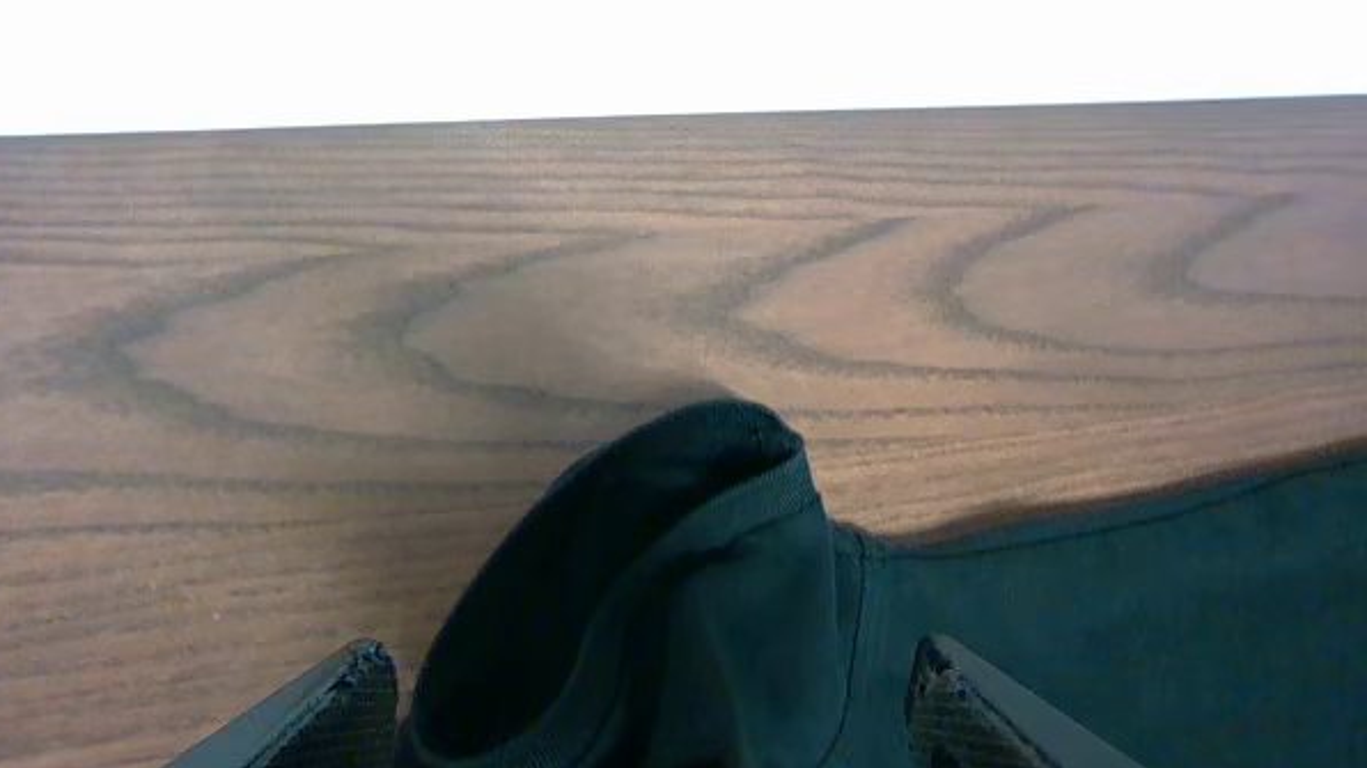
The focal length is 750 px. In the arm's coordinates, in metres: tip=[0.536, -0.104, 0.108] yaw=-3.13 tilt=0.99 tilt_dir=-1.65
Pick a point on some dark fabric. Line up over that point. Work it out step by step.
Dark fabric: pixel (666, 677)
Spot straight below the gripper: (578, 750)
Error right in the image ≈ 0.021 m
Error up in the image ≈ 0.018 m
Image right, in the arm's axes = (cos(yaw), sin(yaw)) = (cos(-3.13), sin(-3.13)) = (-1.000, -0.012)
Image up, in the arm's axes = (-sin(yaw), cos(yaw)) = (0.012, -1.000)
Move = error right * image right + error up * image up = 0.021 * (-1.000, -0.012) + 0.018 * (0.012, -1.000) = (-0.021, -0.018) m
Target = tip + move = (0.536, -0.104) + (-0.021, -0.018) = (0.515, -0.122) m
Length of the move = sqrt((-0.021)^2 + (-0.018)^2) = 0.028 m
Already lined up (within 0.02 m)? 0.028 >= 0.02, so no
